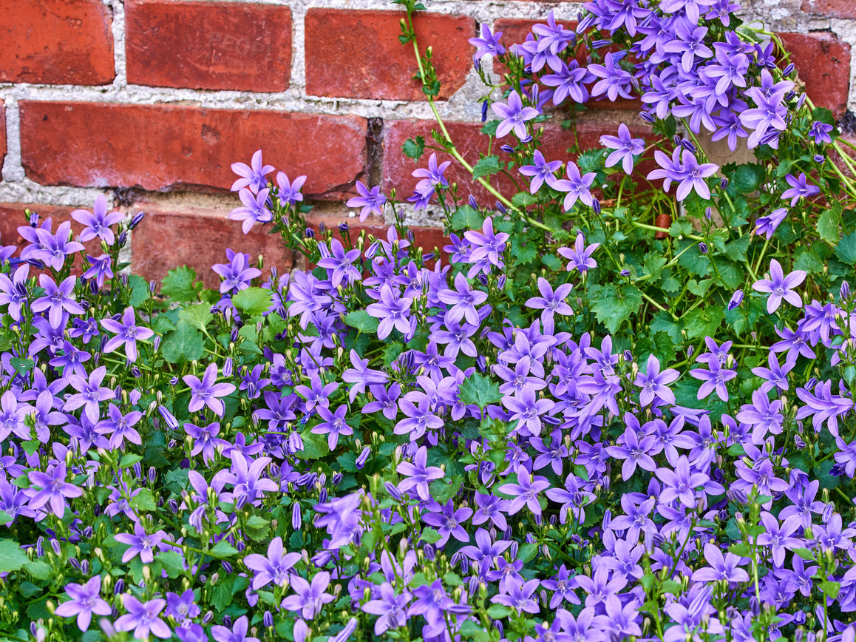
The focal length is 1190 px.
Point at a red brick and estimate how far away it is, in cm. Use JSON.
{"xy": [183, 144], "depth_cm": 79.4}
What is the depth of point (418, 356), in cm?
70.1
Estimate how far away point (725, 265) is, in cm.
73.3
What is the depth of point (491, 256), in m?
0.721
